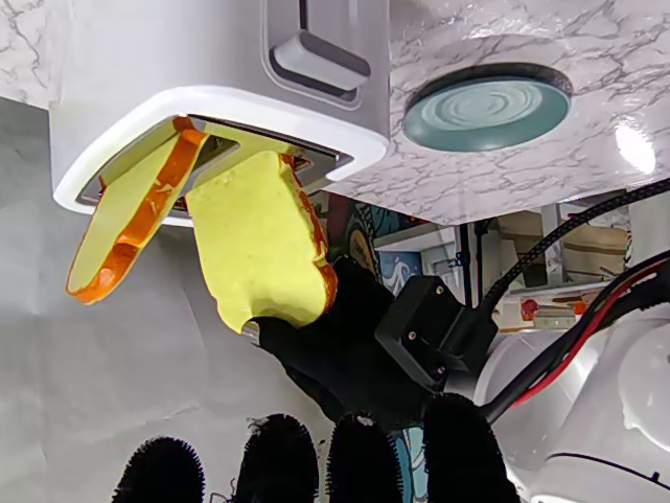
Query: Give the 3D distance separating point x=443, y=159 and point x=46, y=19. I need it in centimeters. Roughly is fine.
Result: About 50 centimetres
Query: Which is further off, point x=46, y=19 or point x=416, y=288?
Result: Point x=46, y=19
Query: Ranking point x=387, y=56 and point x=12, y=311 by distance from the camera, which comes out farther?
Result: Point x=12, y=311
